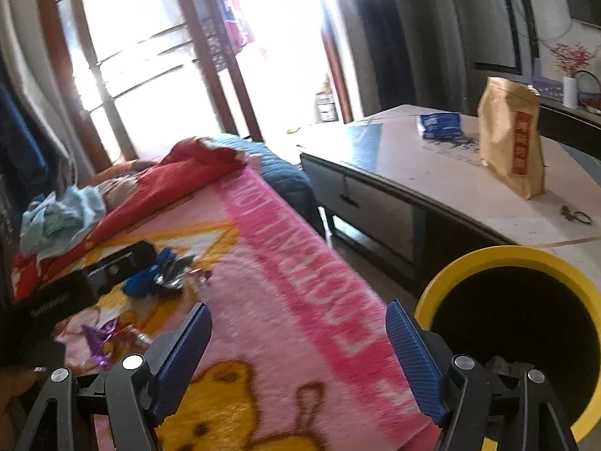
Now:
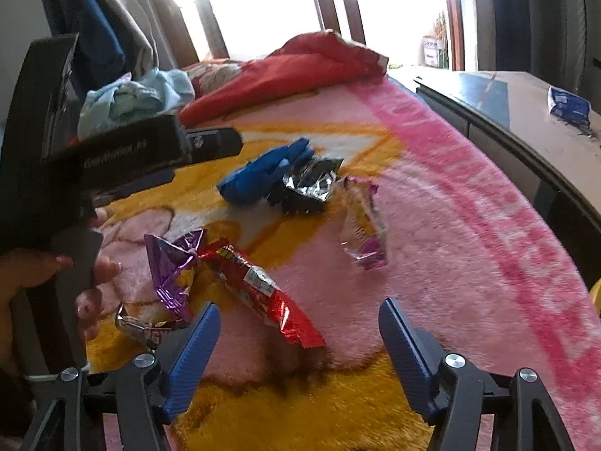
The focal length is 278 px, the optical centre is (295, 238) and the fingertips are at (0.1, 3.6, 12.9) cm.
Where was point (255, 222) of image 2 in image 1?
[145, 308]
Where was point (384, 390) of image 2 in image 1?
[209, 390]
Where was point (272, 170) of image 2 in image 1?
[147, 274]
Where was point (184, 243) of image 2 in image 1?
[106, 327]
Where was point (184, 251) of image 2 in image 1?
[106, 332]
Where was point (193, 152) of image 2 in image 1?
[106, 285]
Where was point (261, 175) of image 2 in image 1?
[141, 278]
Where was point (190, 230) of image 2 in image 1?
[110, 320]
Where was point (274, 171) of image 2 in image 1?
[148, 275]
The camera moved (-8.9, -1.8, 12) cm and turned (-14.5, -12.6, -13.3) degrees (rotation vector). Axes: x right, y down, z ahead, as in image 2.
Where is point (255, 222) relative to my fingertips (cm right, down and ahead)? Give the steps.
In image 1: (145, 308)
Lens distortion: too large to triangulate
Estimated depth ≈ 22.5 cm
Right of the camera = (x - centre x) * depth / focal length = (255 - 295) * 22.5 / 278 = -3.2 cm
Down from the camera = (y - centre y) * depth / focal length = (222 - 238) * 22.5 / 278 = -1.3 cm
From the fingertips = (right, down, depth) - fingertips = (-3.2, -1.3, 22.5) - (0.1, 3.6, 12.9) = (-3.3, -4.9, 9.6) cm
If I closed now, would that point be between the fingertips? no
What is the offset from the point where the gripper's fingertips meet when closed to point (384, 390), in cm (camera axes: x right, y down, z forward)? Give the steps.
In image 1: (209, 390)
Lens distortion: too large to triangulate
Estimated depth ≈ 11.8 cm
Right of the camera ≈ 4.4 cm
Down from the camera ≈ 7.6 cm
From the fingertips = (right, down, depth) - fingertips = (4.4, 7.6, 11.8) - (0.1, 3.6, 12.9) = (4.3, 4.0, -1.1) cm
If I closed now, would that point be between the fingertips? no
